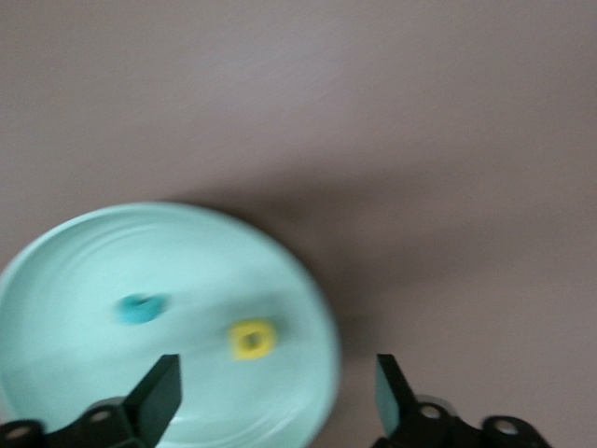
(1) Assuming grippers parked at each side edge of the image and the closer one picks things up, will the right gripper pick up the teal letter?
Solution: no
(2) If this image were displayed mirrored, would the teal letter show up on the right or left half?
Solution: right
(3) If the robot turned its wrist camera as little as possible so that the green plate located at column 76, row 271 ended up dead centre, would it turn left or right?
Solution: left
